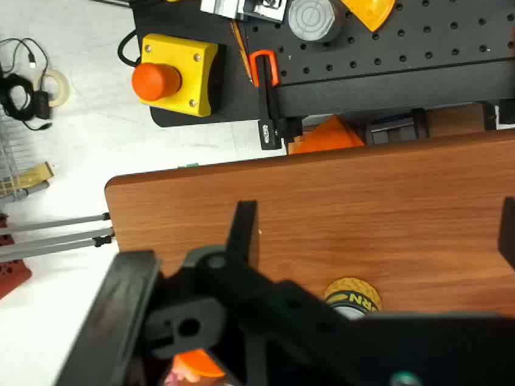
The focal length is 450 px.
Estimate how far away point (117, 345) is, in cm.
8.6
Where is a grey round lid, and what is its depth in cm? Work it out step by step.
Position in the image: (311, 13)
Opposite edges: (288, 16), (335, 16)
Apparent size = 335 - 288 = 47 px
Real size ≈ 4.5 cm
Distance = focal length × real size / apparent size = 450 × 4.5 / 47 = 43.1 cm
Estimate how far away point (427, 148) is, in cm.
44.2
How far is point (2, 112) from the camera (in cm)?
144.5
